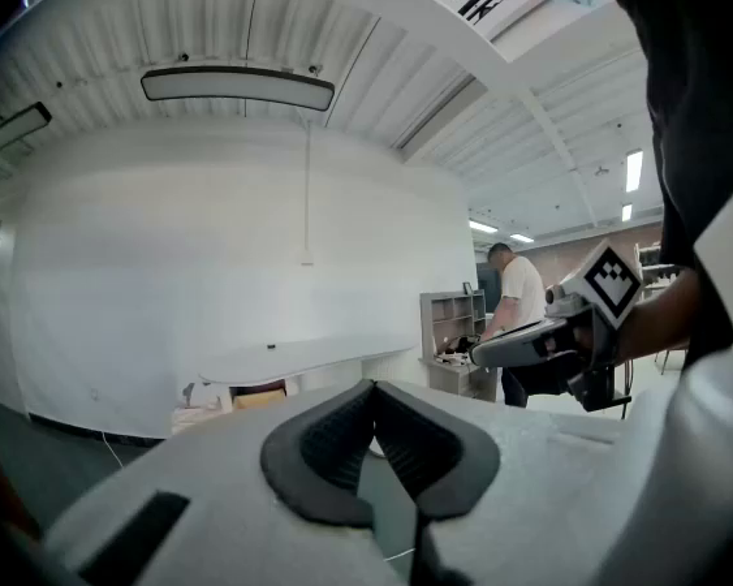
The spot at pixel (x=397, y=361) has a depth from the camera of one hundred ten centimetres.
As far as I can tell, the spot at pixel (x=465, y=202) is two hundred thirty-eight centimetres from the camera.
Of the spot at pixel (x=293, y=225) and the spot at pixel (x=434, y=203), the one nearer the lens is the spot at pixel (x=293, y=225).
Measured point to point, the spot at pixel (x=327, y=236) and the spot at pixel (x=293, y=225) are twenty-seven centimetres apart.
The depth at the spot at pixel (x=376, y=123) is one hundred fifty-five centimetres.
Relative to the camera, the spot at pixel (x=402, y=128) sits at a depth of one hundred sixty-three centimetres.
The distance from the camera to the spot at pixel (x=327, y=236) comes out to one hundred forty-seven centimetres.
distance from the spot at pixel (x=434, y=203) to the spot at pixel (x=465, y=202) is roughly seventy centimetres
